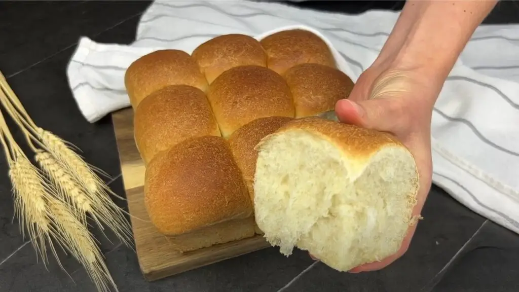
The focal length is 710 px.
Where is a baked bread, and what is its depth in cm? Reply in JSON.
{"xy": [334, 192], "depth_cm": 35.5}
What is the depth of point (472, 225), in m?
0.488
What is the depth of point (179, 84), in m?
0.490
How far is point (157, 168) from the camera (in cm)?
43.3
